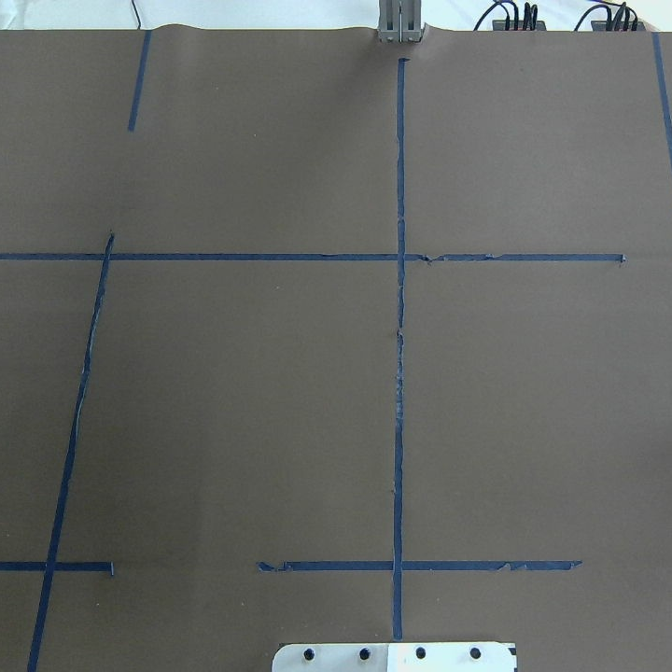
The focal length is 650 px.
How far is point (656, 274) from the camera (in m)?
0.891
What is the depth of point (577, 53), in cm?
102.7
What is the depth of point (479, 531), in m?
0.769
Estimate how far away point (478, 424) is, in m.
0.819
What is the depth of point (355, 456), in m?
0.800
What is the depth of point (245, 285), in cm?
88.6
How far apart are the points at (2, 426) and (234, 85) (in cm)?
57.8
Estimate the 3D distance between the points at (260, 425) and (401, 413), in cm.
17.6
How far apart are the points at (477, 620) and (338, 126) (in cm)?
70.2
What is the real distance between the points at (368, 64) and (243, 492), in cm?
66.9
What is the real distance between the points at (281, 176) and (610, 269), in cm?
48.3
